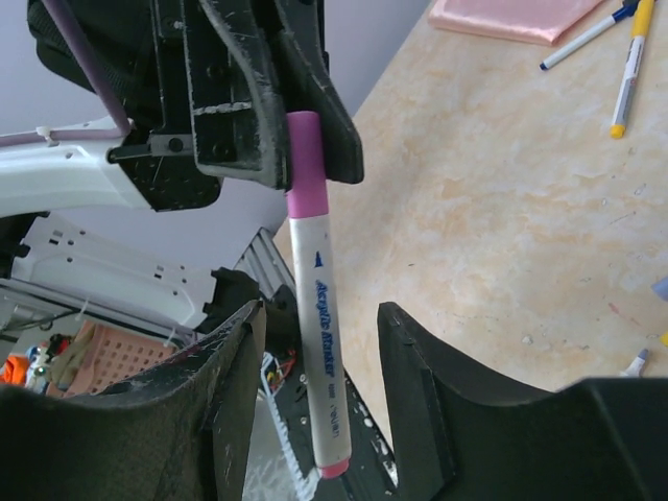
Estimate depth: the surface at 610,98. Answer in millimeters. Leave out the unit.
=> 366
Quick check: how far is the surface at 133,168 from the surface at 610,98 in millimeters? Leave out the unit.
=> 407
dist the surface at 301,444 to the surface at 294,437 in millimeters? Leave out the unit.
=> 16
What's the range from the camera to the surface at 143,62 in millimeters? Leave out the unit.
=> 220
